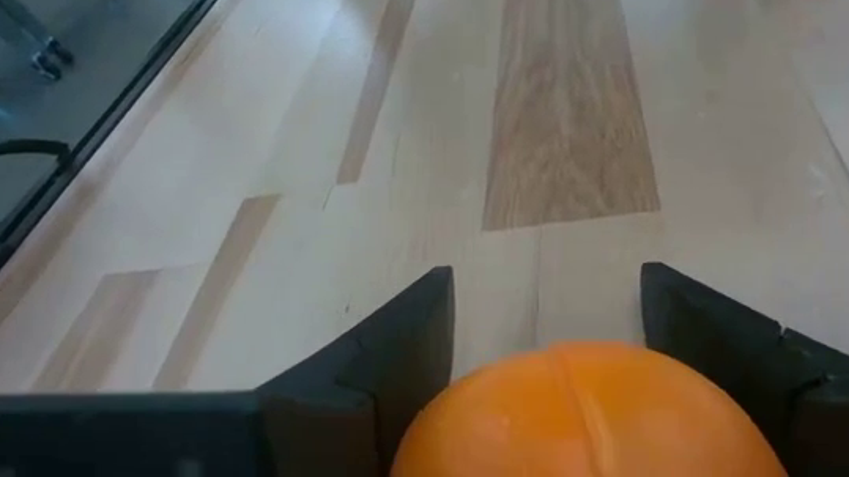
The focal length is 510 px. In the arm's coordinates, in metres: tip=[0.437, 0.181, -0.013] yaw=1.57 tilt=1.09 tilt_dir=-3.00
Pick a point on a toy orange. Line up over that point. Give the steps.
Toy orange: at (583, 408)
Going straight down, the gripper lands at: (555, 301)
Error right in the image ≈ 0.008 m
Error up in the image ≈ -0.038 m
Image right, in the arm's axes = (cos(yaw), sin(yaw)) = (cos(1.57), sin(1.57)) = (0.001, 1.000)
Image up, in the arm's axes = (-sin(yaw), cos(yaw)) = (-1.000, 0.001)
Move = error right * image right + error up * image up = 0.008 * (0.001, 1.000) + (-0.038) * (-1.000, 0.001) = (0.038, 0.008) m
Goal = tip + move = (0.437, 0.181) + (0.038, 0.008) = (0.475, 0.189) m
Length of the move = sqrt(0.038^2 + 0.008^2) = 0.039 m
Lined up to begin with (within 0.02 m)? 0.039 >= 0.02, so no
